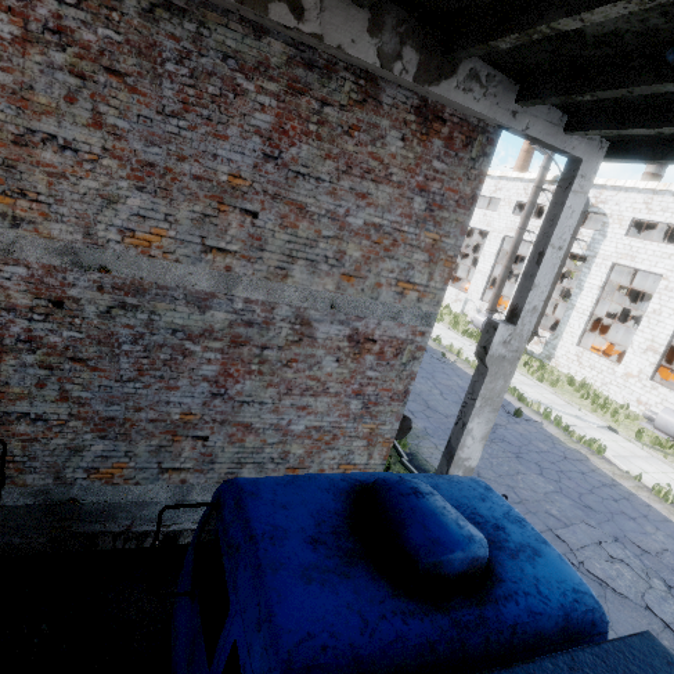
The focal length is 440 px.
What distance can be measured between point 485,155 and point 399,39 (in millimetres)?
2486

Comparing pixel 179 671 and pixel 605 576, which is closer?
pixel 179 671

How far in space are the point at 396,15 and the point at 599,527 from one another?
40.5 feet

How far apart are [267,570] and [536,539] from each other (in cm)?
246

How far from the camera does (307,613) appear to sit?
8.76 feet

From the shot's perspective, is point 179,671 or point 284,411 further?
point 284,411

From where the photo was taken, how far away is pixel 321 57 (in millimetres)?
5483

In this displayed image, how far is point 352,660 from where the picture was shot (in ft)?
8.34

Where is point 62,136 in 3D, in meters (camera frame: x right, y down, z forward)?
(-3.05, -2.24, 4.86)

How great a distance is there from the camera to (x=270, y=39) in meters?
5.21

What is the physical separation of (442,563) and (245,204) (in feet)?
15.5

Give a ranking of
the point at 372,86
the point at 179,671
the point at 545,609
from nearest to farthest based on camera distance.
the point at 545,609 → the point at 179,671 → the point at 372,86

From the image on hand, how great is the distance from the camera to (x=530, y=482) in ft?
42.1

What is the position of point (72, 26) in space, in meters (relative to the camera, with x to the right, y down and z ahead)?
(-2.77, -3.25, 4.54)

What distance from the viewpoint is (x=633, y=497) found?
1371 centimetres

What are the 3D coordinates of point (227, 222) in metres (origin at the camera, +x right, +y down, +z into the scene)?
(-1.45, -1.53, 5.83)

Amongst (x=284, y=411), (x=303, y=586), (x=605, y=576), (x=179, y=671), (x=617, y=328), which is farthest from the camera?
(x=617, y=328)

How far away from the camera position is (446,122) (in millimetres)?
6395

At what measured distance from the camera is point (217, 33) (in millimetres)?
5010

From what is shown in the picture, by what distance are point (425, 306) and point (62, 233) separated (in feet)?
17.4

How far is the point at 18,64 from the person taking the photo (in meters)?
4.51

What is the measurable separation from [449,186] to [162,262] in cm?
437

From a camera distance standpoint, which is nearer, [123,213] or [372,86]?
[123,213]
